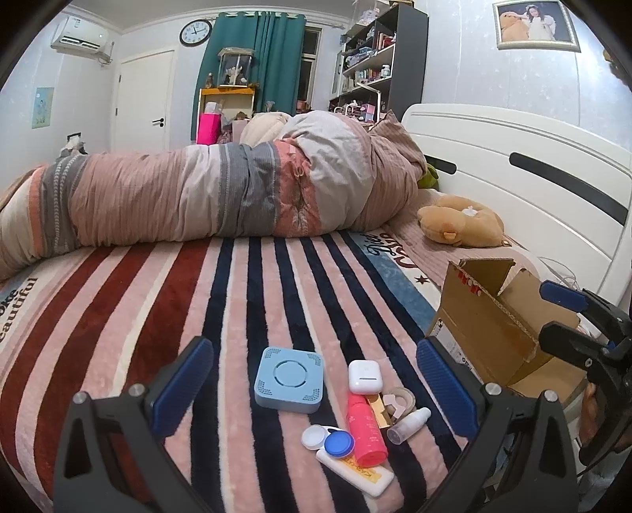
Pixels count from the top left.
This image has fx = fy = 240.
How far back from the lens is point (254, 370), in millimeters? around 294 mm
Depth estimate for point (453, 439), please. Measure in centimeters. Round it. around 21 cm
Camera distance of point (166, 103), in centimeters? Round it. around 205 cm
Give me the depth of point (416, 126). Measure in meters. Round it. around 1.17 m
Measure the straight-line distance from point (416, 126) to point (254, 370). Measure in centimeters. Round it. around 148 cm
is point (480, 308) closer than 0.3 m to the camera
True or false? true
